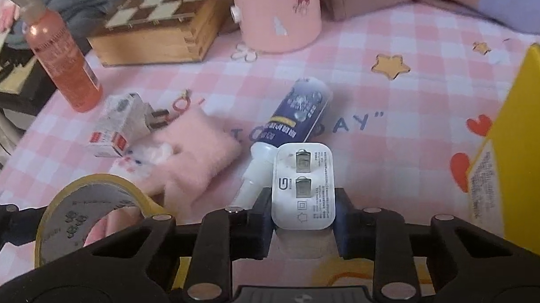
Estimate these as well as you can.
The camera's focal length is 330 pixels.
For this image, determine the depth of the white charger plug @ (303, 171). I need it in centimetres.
13.5 cm
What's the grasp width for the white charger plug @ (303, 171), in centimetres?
2.5 cm
